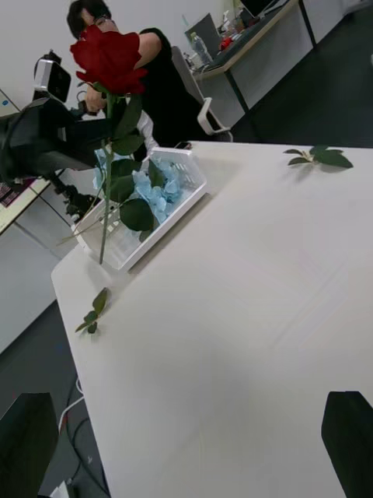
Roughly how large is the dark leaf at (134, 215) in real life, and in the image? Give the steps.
Real size ~ 8.7 cm
Edge pixels: (120, 215), (152, 215)
Size in pixels = 152 - 120 = 32 px
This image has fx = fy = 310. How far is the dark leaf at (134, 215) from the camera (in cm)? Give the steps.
Distance from the camera = focal length * real size / size in pixels = 310 * 8.7 / 32 = 84.3 cm
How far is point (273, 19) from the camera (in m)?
1.792
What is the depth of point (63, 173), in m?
2.298
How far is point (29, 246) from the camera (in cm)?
235.2
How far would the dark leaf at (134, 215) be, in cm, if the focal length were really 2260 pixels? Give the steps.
Distance from the camera = focal length * real size / size in pixels = 2260 * 8.7 / 32 = 614.4 cm
